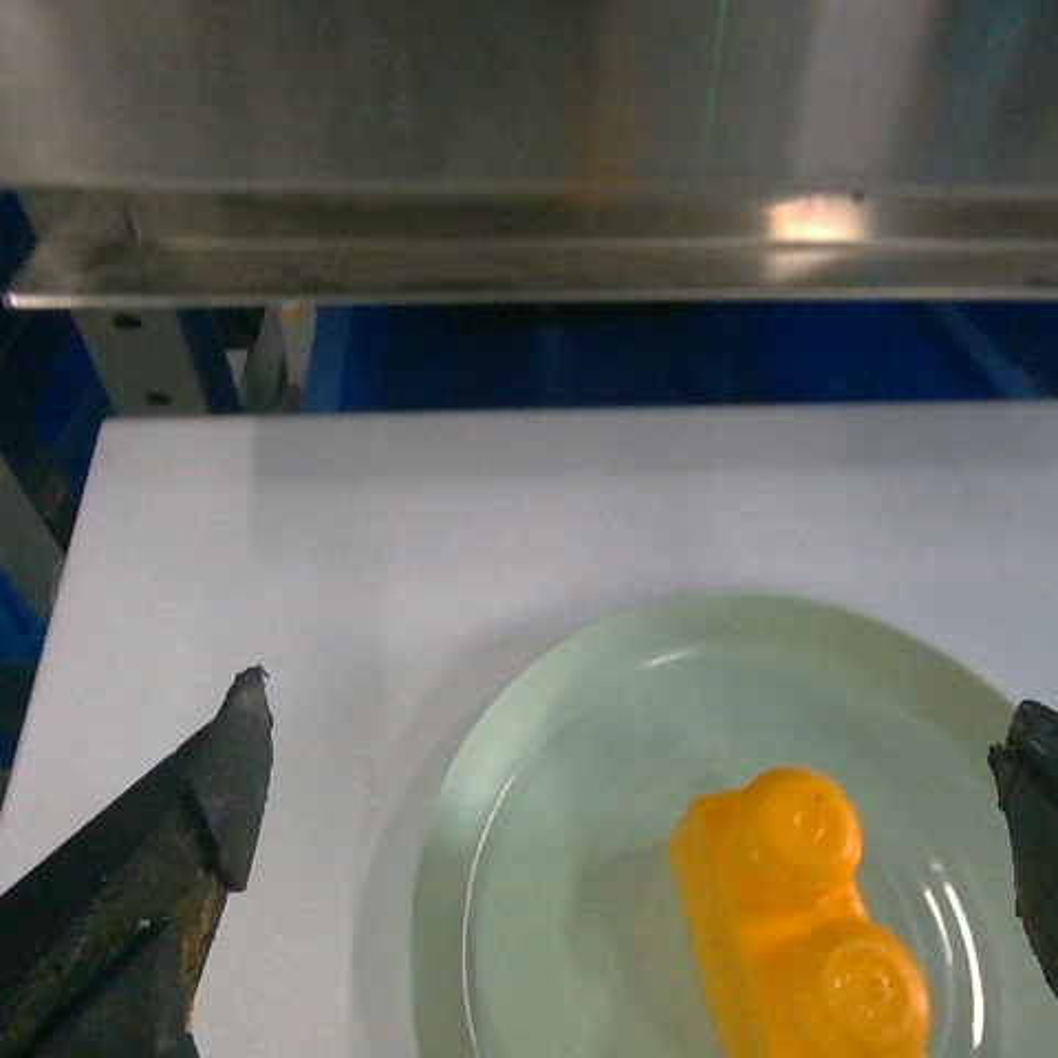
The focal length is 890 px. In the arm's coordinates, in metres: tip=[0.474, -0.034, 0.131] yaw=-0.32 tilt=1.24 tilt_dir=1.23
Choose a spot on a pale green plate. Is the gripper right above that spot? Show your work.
Pale green plate: at (552, 948)
Going straight down, the gripper lands at: (557, 1032)
Offset right in the image ≈ -0.001 m
Offset up in the image ≈ 0.019 m
Image right, in the arm's axes = (cos(yaw), sin(yaw)) = (cos(-0.32), sin(-0.32)) = (0.949, -0.315)
Image up, in the arm's axes = (-sin(yaw), cos(yaw)) = (0.315, 0.949)
Move = offset right × image right + offset up × image up = -0.001 × (0.949, -0.315) + 0.019 × (0.315, 0.949) = (0.005, 0.018) m
Target = tip + move = (0.474, -0.034) + (0.005, 0.018) = (0.479, -0.016) m
Distance to move = √(0.005² + 0.018²) = 0.019 m
Lined up (within 0.02 m)? 0.019 < 0.02, so yes
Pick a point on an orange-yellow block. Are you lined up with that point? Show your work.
Orange-yellow block: at (805, 979)
Going straight down, the gripper lands at: (557, 1032)
Offset right in the image ≈ 0.045 m
Offset up in the image ≈ -0.002 m
Image right, in the arm's axes = (cos(yaw), sin(yaw)) = (cos(-0.32), sin(-0.32)) = (0.949, -0.315)
Image up, in the arm's axes = (-sin(yaw), cos(yaw)) = (0.315, 0.949)
Move = offset right × image right + offset up × image up = 0.045 × (0.949, -0.315) + (-0.002) × (0.315, 0.949) = (0.042, -0.016) m
Target = tip + move = (0.474, -0.034) + (0.042, -0.016) = (0.516, -0.050) m
Distance to move = √(0.042² + (-0.016)²) = 0.045 m
Lined up (within 0.02 m)? 0.045 ≥ 0.02, so no
